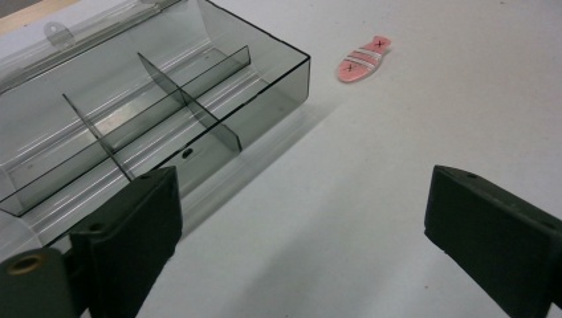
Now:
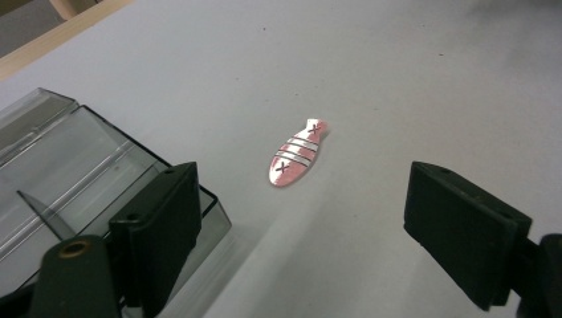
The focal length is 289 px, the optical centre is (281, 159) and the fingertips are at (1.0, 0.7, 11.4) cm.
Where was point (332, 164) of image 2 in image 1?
[392, 73]
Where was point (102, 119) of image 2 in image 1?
[211, 4]
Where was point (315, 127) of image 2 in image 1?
[380, 43]
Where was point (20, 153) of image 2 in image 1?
[147, 19]
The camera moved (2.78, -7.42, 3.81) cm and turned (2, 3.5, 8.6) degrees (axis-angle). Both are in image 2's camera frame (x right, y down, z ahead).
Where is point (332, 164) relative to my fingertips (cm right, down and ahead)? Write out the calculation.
Same point in image 1: (392, 73)
Lens distortion: small
With the camera's turn undone = (392, 73) rotated by (-2, -3.5, -8.6) degrees = (358, 72)
Disparity in y = 72 - 164 = -92 px
Pixels from centre = 72 - 159 = -87 px
Depth = (focal length * move down - pixels from centre * move ahead) / disparity = (289 * (-7.42) - (-87) * 3.81) / (-92) = (-2144.38 - (-331.47)) / (-92) = -1812.91 / (-92) = 19.7 cm
Right of the camera = (x - centre x) * depth / focal length = (332 - 281) * 19.7 / 289 = 3.5 cm
Down from the camera = (y - centre y) * depth / focal length = (164 - 159) * 19.7 / 289 = 0.3 cm
From the fingertips = (right, down, depth) - fingertips = (3.5, 0.3, 19.7) - (1.0, 0.7, 11.4) = (2.5, -0.4, 8.3) cm
Between the fingers? no
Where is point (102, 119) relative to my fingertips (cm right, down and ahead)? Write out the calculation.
Same point in image 1: (211, 4)
Lens distortion: small
With the camera's turn undone = (211, 4) rotated by (-2, -3.5, -8.6) degrees = (172, 27)
Disparity in y = 27 - 119 = -92 px
Pixels from centre = 27 - 159 = -132 px
Depth = (focal length * move down - pixels from centre * move ahead) / disparity = (289 * (-7.42) - (-132) * 3.81) / (-92) = (-2144.38 - (-502.92)) / (-92) = -1641.46 / (-92) = 17.8 cm
Right of the camera = (x - centre x) * depth / focal length = (102 - 281) * 17.8 / 289 = -11.0 cm
Down from the camera = (y - centre y) * depth / focal length = (119 - 159) * 17.8 / 289 = -2.5 cm
From the fingertips = (right, down, depth) - fingertips = (-11.0, -2.5, 17.8) - (1.0, 0.7, 11.4) = (-12.0, -3.2, 6.4) cm
Between the fingers? no
